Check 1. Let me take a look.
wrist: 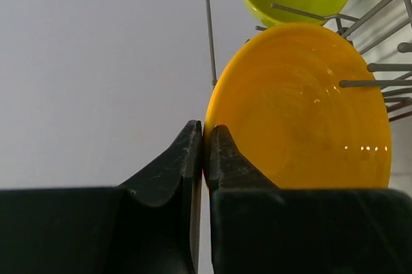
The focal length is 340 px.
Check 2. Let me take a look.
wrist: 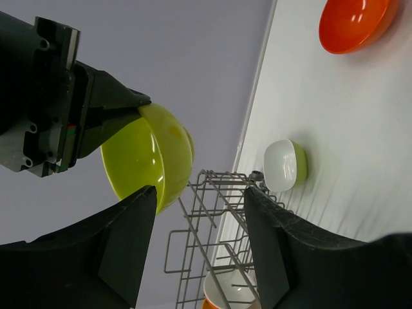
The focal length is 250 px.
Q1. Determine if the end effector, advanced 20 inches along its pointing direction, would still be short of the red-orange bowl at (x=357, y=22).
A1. no

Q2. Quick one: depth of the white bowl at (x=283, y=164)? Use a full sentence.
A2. The scene depth at the white bowl at (x=283, y=164) is 20.9 inches.

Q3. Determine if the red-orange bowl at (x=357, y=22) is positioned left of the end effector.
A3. no

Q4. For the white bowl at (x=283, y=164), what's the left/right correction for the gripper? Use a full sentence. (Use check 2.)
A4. The lateral shift required before the jaws line up with the white bowl at (x=283, y=164) is 6.6 inches right.

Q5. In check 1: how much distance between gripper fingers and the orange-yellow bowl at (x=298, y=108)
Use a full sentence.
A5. Measured at the fingertips, my distance to the orange-yellow bowl at (x=298, y=108) is 2.5 inches.

